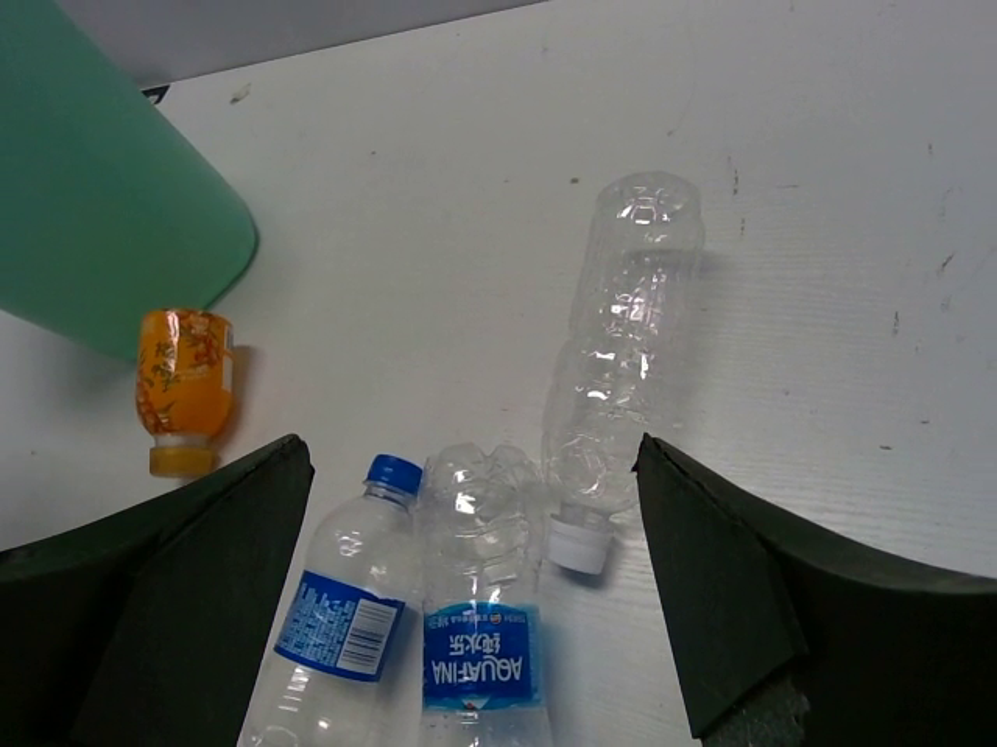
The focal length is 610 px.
The distance between the lens and the blue cap at pixel (390, 470) is 34.4 cm.
The breadth of the white cap at pixel (580, 548) is about 2.0 cm.
As the crow flies, the orange bottle at pixel (184, 343) to the white cap at pixel (580, 548) is 31.4 cm.
